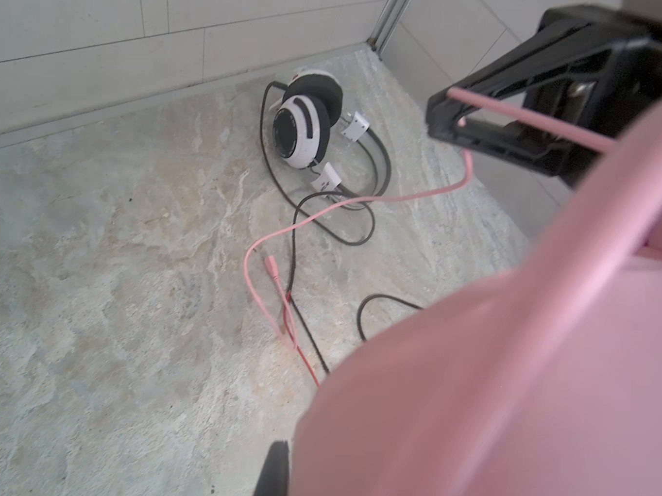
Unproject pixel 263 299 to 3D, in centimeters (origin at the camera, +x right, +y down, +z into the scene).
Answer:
(-9.5, 6.7, 43.4)

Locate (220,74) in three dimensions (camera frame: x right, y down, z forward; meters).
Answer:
(-0.207, -0.293, 0.592)

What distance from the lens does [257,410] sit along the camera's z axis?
37.2 centimetres

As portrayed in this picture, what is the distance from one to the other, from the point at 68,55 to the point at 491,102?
0.496 m

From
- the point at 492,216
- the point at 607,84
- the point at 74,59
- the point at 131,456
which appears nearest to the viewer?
the point at 607,84

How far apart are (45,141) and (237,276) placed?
30.7 centimetres

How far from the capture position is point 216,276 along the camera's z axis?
0.419 metres

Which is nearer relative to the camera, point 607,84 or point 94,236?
point 607,84

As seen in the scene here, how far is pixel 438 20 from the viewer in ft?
2.441

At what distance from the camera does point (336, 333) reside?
45.7 cm

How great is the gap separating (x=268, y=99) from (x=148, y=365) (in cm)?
46.3

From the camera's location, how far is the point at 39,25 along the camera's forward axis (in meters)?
0.352

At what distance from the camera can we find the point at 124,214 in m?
0.402

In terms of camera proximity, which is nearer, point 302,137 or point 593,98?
point 593,98

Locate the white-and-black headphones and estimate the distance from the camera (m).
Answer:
(304, 122), 0.482 m

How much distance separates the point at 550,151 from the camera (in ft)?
0.682

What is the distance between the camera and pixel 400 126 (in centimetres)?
71.9

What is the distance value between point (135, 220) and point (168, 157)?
4.31 inches
